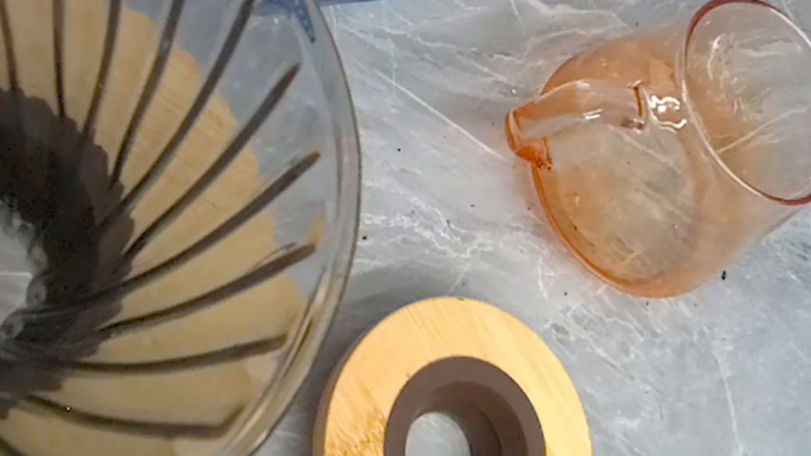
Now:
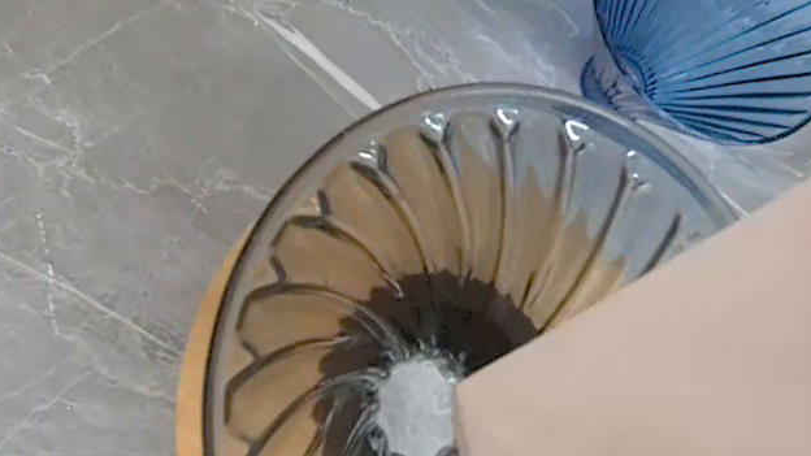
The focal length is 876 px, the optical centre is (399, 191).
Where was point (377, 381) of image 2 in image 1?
out of view
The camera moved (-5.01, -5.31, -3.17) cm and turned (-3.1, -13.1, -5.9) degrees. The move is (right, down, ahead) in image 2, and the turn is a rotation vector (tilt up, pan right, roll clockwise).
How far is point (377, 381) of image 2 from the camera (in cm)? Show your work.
In image 1: out of view, so can't triangulate
Estimated depth: about 21.1 cm
